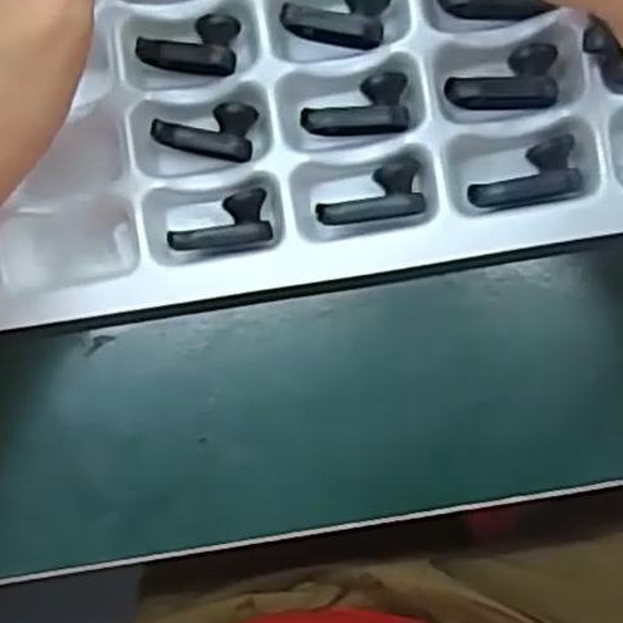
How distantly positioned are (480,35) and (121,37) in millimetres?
122

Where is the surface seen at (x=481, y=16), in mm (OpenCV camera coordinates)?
(56, -97, 309)

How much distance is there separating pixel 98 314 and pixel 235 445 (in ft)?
0.216

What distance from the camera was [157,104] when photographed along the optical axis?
31.2cm

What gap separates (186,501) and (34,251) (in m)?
0.106

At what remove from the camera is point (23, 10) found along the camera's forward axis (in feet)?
0.769

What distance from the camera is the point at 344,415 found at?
31.7 centimetres

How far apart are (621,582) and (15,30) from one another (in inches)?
16.40

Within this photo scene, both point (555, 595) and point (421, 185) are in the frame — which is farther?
point (555, 595)

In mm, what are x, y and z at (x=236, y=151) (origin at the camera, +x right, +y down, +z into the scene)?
(-26, -54, 310)

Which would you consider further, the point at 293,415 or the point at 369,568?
the point at 369,568

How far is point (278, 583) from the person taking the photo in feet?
1.691

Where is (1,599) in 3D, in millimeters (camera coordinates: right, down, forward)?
(-382, 355, 1071)

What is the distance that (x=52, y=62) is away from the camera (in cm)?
24.8

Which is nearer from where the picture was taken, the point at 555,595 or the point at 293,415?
the point at 293,415

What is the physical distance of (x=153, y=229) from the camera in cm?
31.0

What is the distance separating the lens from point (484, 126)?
0.300m

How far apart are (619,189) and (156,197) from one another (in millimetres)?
151

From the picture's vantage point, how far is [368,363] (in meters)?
0.317

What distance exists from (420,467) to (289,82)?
0.139 m

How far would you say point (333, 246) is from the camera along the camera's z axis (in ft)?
0.990
